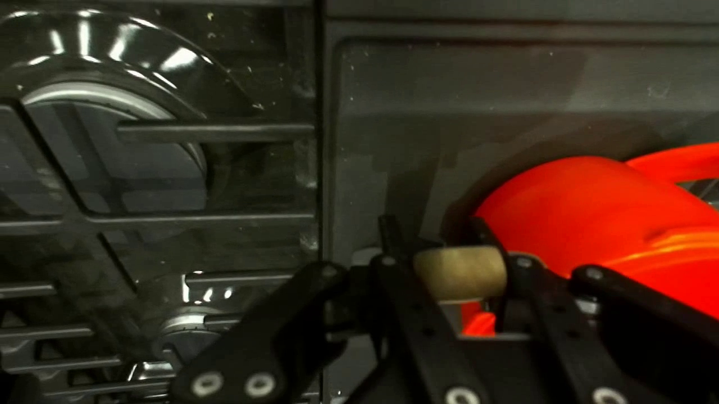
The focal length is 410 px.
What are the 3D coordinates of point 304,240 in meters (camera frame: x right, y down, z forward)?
(-0.036, 0.025, 0.267)

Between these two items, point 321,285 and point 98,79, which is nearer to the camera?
point 321,285

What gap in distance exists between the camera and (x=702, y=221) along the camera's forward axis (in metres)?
0.17

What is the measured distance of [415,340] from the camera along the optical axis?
8.5 cm

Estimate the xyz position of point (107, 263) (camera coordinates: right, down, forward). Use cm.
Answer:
(-15.3, 3.7, 25.1)

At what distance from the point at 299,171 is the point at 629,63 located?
0.17 meters

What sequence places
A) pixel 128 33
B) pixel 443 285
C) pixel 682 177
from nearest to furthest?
1. pixel 443 285
2. pixel 128 33
3. pixel 682 177

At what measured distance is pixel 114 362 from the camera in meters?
0.34

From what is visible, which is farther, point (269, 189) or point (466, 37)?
point (269, 189)

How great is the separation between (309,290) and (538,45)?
0.14 meters

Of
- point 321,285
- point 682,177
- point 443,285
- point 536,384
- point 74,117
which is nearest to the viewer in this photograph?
point 536,384

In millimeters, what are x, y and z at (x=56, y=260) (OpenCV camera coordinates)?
(-184, 35, 250)

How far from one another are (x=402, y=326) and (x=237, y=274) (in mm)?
198

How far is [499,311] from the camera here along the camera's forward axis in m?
0.13

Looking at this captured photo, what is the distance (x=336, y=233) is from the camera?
0.26 m

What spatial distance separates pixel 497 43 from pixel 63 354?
394 millimetres

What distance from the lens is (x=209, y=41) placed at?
0.562 ft

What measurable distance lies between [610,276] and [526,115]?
110mm

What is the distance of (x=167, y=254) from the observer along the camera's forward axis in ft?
0.86

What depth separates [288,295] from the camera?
0.353 feet

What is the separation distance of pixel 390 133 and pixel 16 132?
17.2 cm

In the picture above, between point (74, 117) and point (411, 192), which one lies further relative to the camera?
point (411, 192)

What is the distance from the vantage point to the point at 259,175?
22.6 cm
